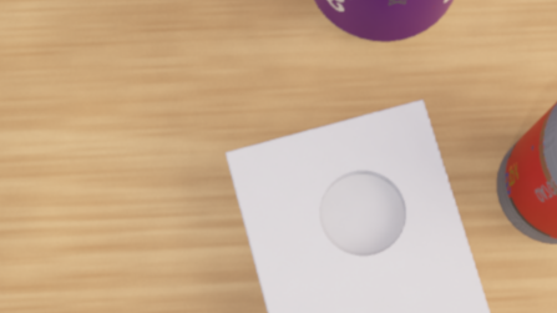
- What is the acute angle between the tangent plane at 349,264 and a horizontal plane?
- 0 degrees.
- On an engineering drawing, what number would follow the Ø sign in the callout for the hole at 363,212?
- 0.03 meters.
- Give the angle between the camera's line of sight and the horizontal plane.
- 75 degrees.
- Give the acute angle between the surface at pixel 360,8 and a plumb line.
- 0 degrees.
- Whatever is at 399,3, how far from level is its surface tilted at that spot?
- 90 degrees.
